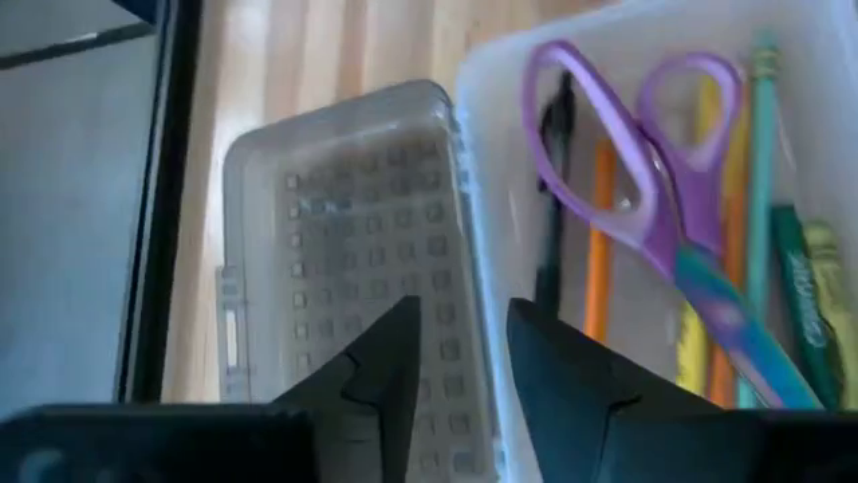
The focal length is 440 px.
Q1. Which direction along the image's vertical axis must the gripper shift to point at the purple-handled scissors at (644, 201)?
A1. Up

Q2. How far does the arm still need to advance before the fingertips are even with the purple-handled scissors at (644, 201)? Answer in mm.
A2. 56 mm

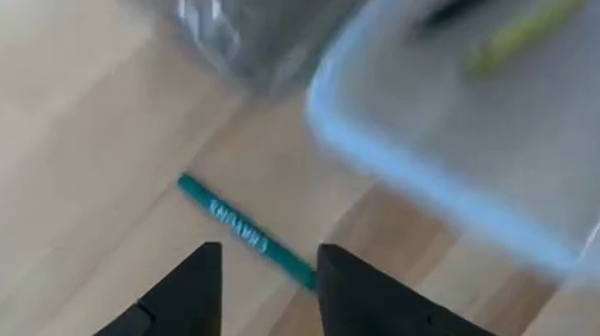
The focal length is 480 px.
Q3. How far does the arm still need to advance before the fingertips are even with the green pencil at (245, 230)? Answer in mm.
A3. 102 mm

